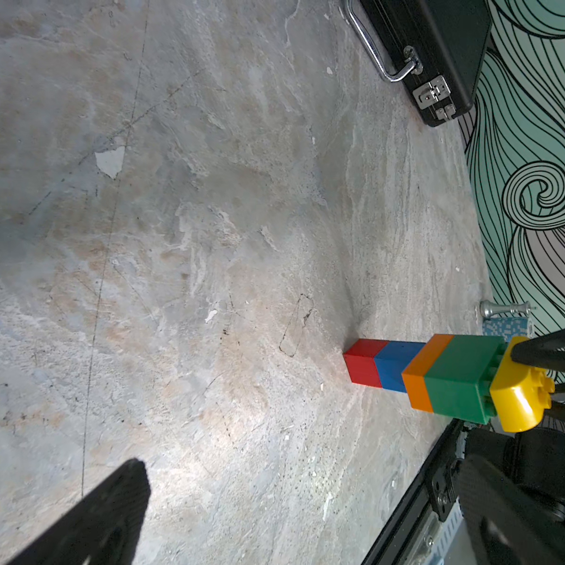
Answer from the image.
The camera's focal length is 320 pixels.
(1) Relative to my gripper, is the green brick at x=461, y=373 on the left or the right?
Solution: right
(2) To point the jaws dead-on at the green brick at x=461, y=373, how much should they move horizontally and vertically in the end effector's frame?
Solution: right 0.116 metres, down 0.070 metres
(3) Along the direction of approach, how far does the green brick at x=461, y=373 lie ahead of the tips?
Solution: 0.120 metres
